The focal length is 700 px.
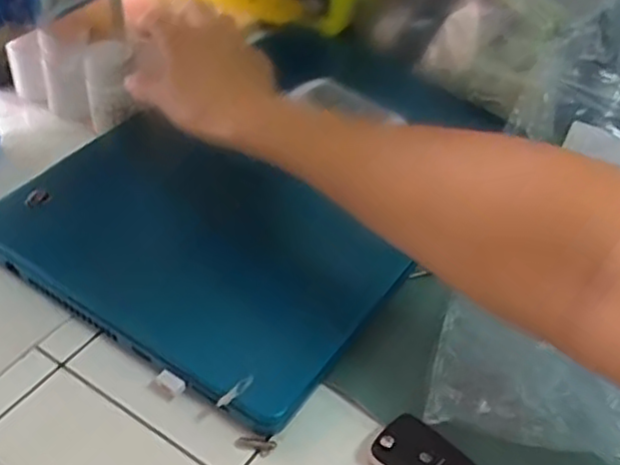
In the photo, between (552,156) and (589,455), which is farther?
(589,455)

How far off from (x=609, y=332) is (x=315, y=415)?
0.167m

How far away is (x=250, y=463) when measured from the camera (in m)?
0.349

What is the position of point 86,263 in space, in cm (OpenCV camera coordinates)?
(-13.3, 1.8, 41.6)

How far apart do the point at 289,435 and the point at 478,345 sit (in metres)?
0.117

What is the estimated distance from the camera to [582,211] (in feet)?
0.883

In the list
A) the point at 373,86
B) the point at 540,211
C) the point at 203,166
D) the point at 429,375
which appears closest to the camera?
the point at 540,211

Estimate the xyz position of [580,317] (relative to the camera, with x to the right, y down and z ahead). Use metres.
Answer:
(0.107, 0.033, 0.273)

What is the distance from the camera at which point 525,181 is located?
0.287 meters

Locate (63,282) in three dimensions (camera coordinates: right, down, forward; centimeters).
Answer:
(-14.1, 2.9, 40.1)

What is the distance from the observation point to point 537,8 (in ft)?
1.669

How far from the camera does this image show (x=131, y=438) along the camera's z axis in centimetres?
35.6

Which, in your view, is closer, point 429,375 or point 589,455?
point 589,455

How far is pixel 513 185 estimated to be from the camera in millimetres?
289

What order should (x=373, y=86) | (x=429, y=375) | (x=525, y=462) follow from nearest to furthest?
1. (x=525, y=462)
2. (x=429, y=375)
3. (x=373, y=86)

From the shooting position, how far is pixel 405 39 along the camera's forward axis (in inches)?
24.48

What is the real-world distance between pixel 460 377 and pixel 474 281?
9.2 centimetres

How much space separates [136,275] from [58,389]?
78mm

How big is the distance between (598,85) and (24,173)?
414 millimetres

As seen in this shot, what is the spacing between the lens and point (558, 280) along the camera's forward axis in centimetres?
27.5

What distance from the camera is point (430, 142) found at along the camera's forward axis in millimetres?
324
